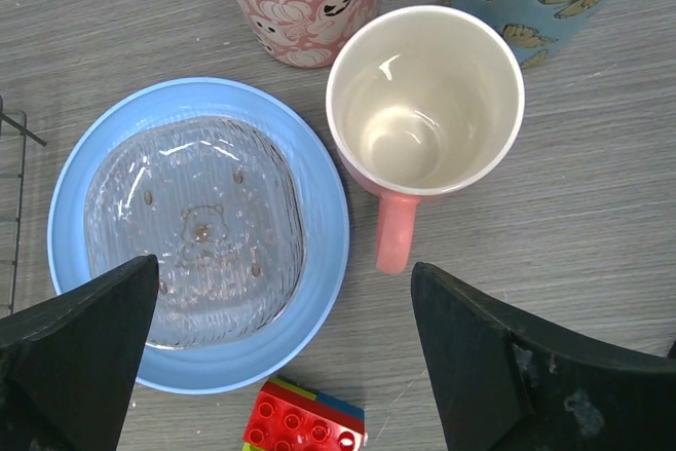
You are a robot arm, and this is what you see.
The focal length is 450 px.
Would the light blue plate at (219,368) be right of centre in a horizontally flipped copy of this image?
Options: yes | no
yes
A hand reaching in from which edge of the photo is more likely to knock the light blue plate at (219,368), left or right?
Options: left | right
left
